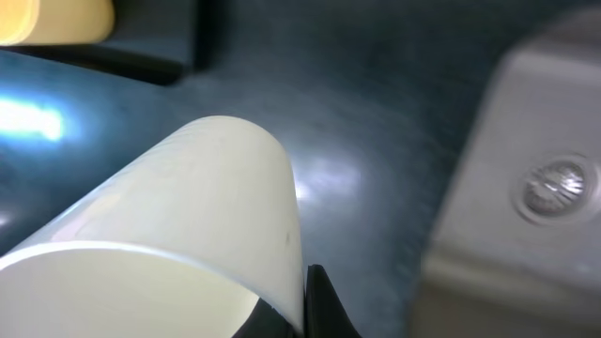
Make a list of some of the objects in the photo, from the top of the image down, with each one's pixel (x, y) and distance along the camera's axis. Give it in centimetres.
black tray: [153, 41]; 28.3 cm
metal sink: [515, 251]; 47.5 cm

